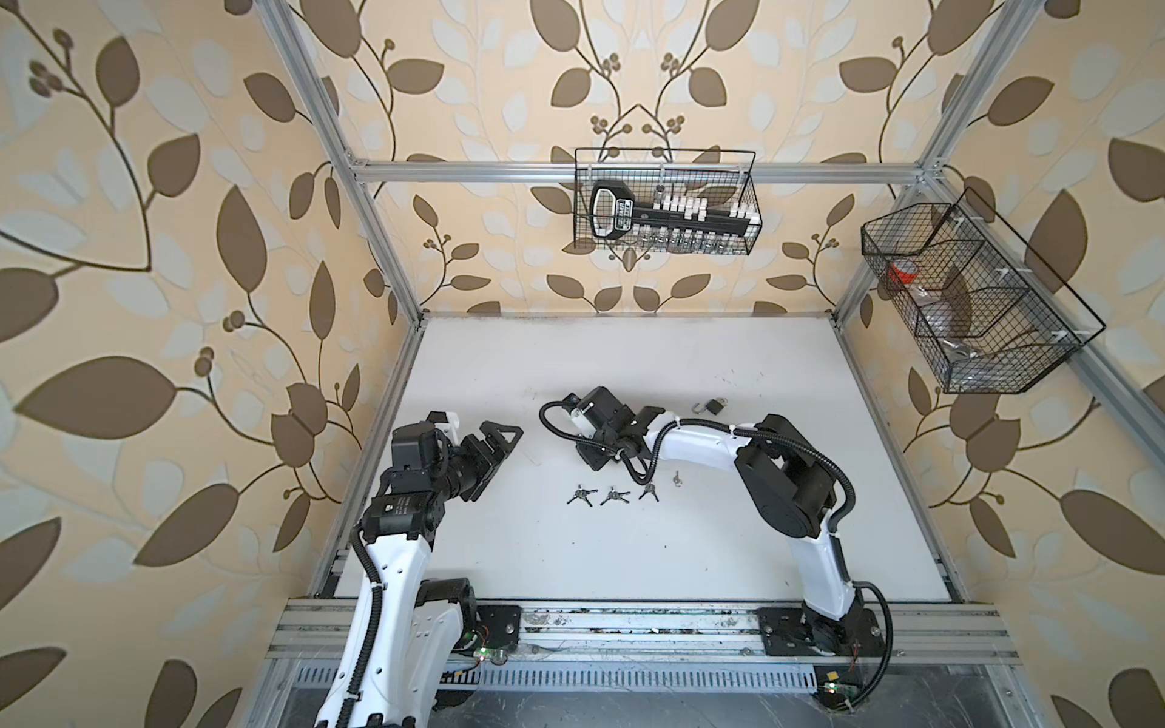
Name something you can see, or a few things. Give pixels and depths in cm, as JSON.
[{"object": "red capped item in basket", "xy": [902, 270], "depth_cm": 89.1}, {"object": "aluminium frame", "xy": [362, 175], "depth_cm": 93.7}, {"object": "black tool set in basket", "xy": [616, 212], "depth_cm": 85.8}]
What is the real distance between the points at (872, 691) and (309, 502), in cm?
101.5
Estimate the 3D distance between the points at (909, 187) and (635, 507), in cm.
88.6
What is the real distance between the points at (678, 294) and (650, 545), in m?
0.659
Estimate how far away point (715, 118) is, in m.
0.869
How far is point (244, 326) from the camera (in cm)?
68.7
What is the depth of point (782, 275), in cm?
115.5
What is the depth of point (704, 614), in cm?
77.5
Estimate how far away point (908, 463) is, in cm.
100.5
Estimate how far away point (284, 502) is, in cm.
78.2
